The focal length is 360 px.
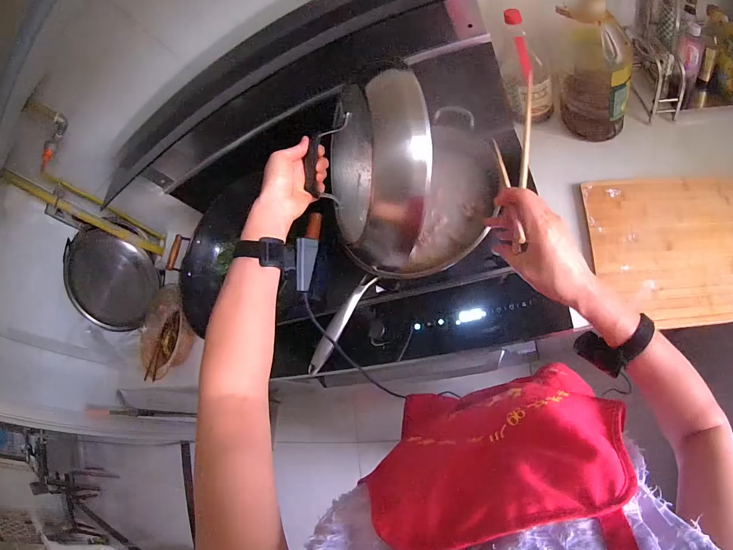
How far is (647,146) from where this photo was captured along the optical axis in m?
0.578

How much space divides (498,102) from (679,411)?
2.120 ft

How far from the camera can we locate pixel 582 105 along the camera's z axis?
59.2 centimetres

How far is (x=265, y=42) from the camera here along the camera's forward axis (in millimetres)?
524

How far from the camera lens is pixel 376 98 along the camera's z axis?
1.292 feet

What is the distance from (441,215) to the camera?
65.0cm

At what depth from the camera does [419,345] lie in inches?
28.57

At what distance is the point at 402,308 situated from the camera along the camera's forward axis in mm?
726

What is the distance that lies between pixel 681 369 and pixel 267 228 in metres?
0.502

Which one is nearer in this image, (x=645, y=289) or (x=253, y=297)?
(x=253, y=297)

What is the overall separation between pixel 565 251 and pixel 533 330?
352 millimetres

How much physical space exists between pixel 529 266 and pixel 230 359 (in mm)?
325

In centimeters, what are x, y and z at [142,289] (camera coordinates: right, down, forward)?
(-78.3, 4.1, 108.1)

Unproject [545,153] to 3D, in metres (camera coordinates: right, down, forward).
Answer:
(0.389, -0.275, 0.697)

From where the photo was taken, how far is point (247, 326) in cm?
36.5

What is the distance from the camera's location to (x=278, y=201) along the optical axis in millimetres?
434

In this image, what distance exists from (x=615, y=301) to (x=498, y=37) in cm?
60.4

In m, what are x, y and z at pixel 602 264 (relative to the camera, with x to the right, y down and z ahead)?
(0.425, -0.023, 0.554)

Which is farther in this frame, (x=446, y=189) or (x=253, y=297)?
(x=446, y=189)

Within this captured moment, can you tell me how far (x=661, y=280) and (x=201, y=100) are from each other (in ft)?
3.123
